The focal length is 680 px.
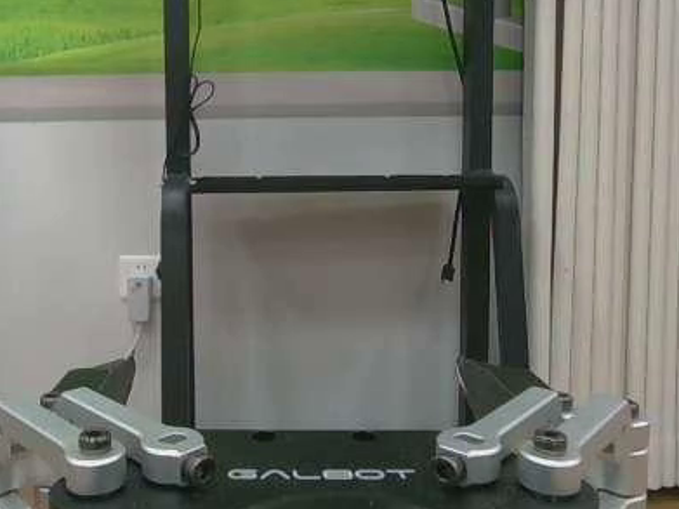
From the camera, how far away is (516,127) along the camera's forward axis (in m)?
1.322

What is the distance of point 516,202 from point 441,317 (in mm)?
343

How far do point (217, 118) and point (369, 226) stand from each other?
0.353 meters

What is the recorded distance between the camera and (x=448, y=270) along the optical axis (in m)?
1.193

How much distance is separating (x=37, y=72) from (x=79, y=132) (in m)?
0.136

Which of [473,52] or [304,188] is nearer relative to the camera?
[304,188]

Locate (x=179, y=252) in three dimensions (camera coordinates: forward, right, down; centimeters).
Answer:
(101.3, -24.2, -0.2)

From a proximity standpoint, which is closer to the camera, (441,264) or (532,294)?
(532,294)

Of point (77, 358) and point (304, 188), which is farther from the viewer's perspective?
point (77, 358)

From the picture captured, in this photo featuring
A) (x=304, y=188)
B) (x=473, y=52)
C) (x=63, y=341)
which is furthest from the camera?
(x=63, y=341)

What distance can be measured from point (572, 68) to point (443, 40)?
9.53 inches

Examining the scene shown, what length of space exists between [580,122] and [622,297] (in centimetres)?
31.5

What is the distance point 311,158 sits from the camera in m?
1.288

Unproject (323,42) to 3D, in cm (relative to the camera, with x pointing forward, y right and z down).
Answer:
(125.7, -3.0, -39.6)

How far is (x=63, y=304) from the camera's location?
1267mm

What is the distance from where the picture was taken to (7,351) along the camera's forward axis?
1.267 meters

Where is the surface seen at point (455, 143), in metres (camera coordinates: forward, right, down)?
(1.321, 0.219, -0.213)

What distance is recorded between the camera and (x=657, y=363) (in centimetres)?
126.3

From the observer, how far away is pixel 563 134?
118.7 cm

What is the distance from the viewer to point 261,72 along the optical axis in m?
1.251

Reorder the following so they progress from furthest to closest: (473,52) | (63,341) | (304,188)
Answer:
(63,341)
(473,52)
(304,188)

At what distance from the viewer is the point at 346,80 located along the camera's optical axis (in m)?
1.273

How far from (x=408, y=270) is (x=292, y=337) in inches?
10.25
